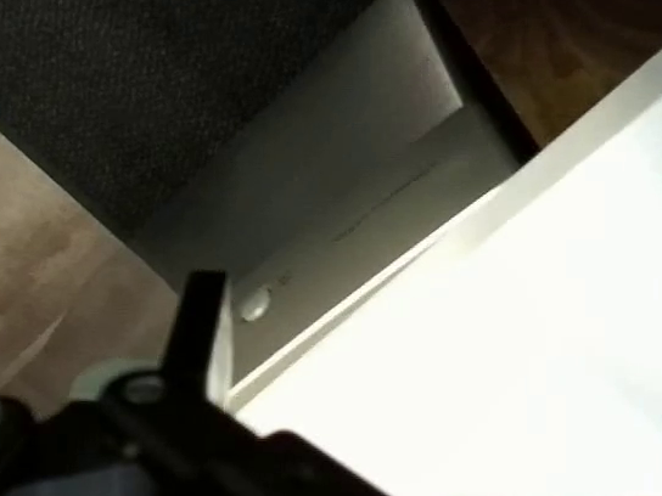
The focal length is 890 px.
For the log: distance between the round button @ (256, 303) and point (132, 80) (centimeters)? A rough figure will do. approx. 80 centimetres
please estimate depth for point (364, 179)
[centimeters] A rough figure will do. approx. 51 centimetres
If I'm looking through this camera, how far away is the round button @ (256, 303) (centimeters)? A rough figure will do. approx. 46 centimetres
